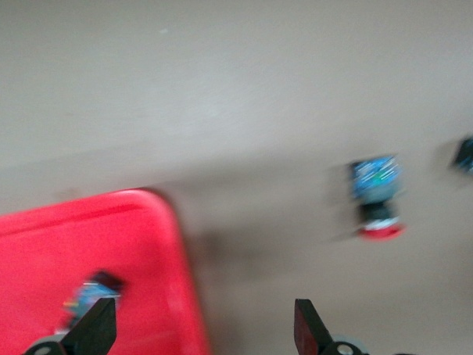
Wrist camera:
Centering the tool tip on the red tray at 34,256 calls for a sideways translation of 18.5 cm to the left.
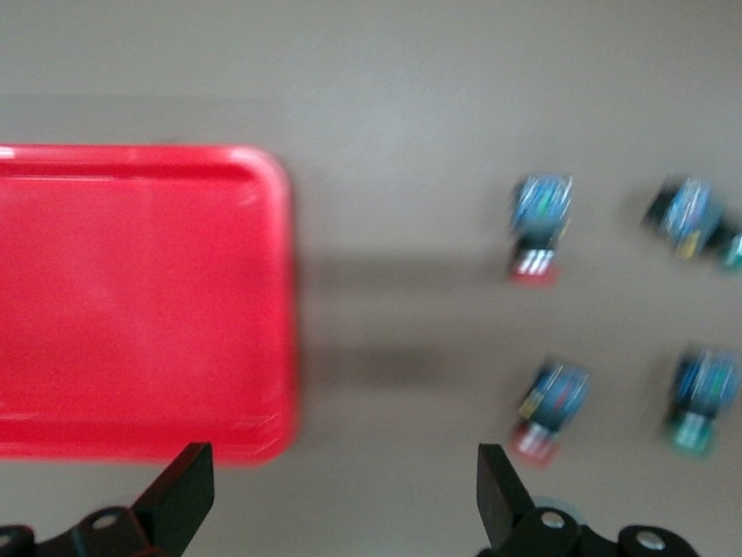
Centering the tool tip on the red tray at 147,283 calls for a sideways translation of 18.2 cm to the left.
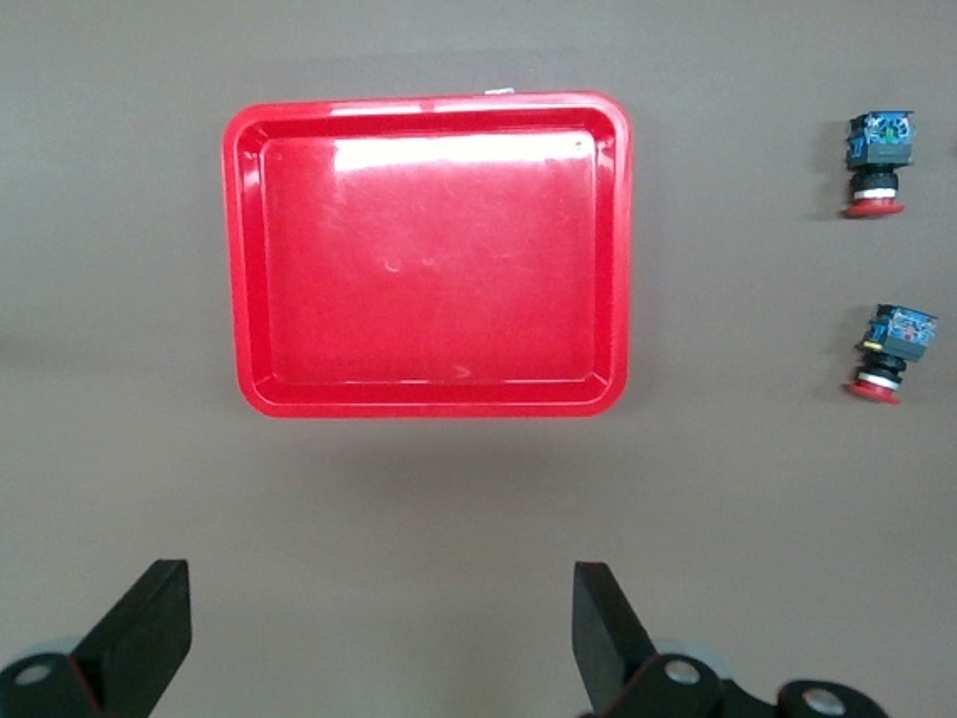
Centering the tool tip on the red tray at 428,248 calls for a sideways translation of 1.3 cm to the right.
